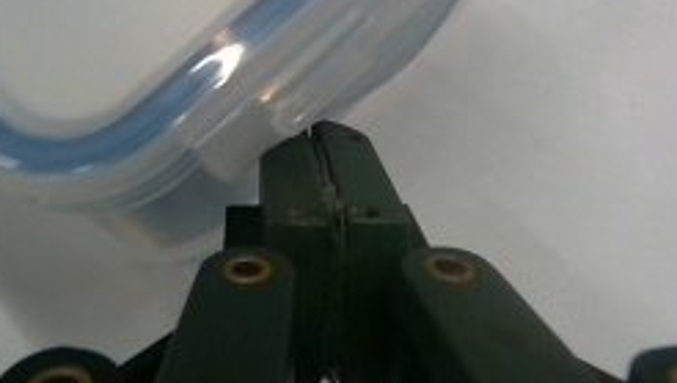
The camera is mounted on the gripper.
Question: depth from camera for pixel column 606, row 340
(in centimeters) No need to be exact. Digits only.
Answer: 14

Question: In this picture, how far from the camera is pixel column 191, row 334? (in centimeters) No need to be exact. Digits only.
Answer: 6

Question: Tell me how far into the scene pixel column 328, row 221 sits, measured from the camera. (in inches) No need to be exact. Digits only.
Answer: 3

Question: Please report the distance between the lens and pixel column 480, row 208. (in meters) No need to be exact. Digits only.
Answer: 0.14

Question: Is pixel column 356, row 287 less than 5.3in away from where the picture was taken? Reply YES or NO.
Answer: YES

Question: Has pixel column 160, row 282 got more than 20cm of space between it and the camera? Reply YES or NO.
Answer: NO

